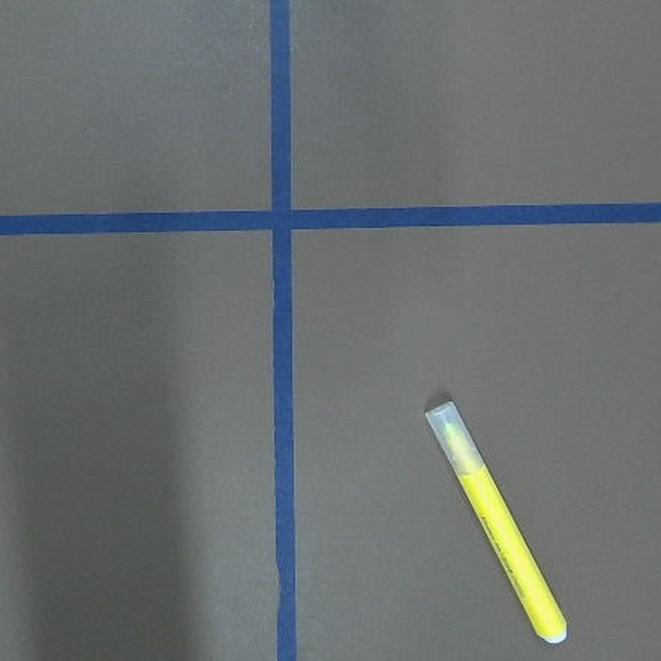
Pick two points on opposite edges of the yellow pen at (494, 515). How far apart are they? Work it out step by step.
Physical span ≈ 13.8 cm
Edge pixels: (436, 401), (558, 641)
Span in pixels = √((558 - 436)² + (641 - 401)²) = 269 px
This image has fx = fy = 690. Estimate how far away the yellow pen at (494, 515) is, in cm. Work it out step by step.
Distance from the camera = focal length × physical span / span in pixels = 690 × 13.8 / 269 = 35.4 cm
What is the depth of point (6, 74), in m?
0.362
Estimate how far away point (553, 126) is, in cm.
35.7
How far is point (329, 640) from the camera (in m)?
0.368
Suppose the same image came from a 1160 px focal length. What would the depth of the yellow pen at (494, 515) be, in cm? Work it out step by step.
Distance from the camera = focal length × physical span / span in pixels = 1160 × 13.8 / 269 = 59.5 cm
